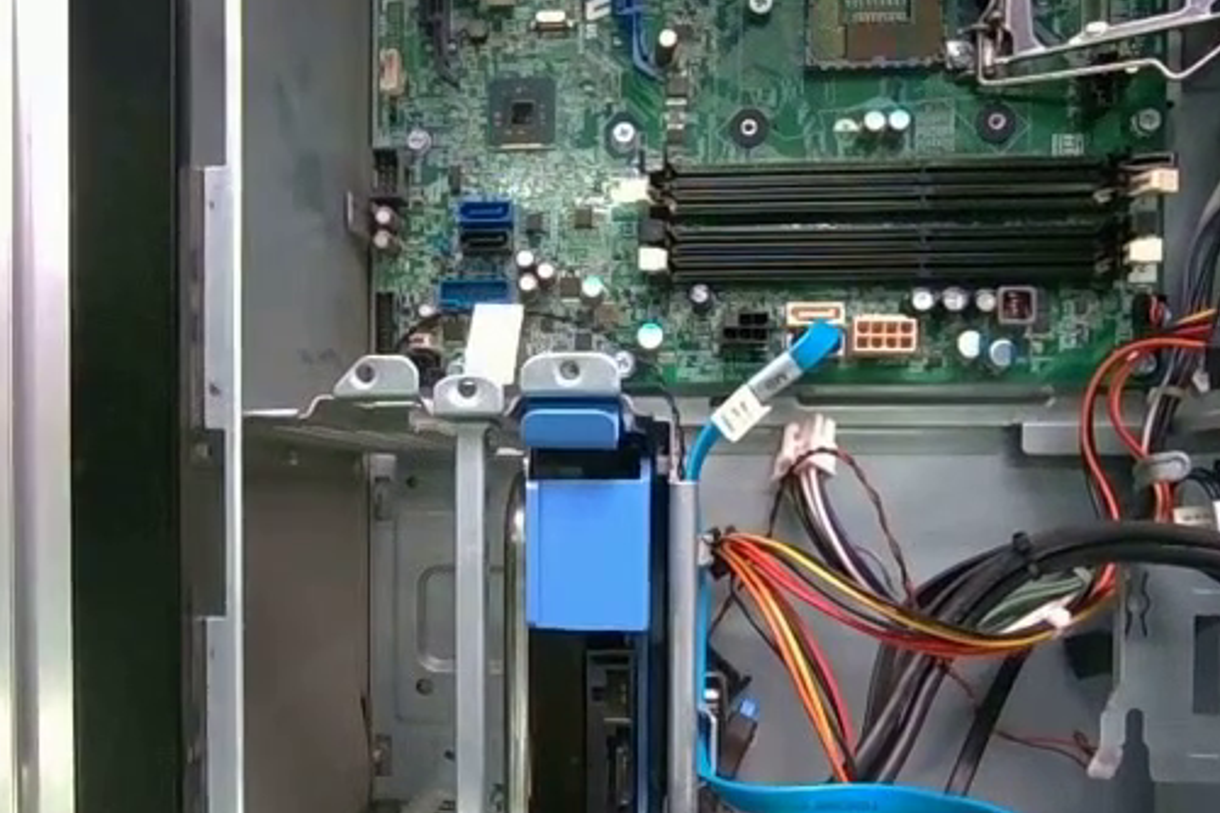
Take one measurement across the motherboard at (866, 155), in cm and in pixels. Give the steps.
Actual size ≈ 23.8 cm
Edge pixels: (376, 155), (1162, 155)
Size in the image = 1162 - 376 = 786 px
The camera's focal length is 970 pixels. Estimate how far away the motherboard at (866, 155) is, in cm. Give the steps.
Depth = focal length · actual size / size in the image = 970 · 23.8 / 786 = 29.4 cm
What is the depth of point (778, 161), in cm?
30.2
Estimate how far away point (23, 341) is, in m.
0.349
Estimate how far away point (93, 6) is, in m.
0.158
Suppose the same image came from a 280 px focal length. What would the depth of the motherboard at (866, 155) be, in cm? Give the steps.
Depth = focal length · actual size / size in the image = 280 · 23.8 / 786 = 8.5 cm
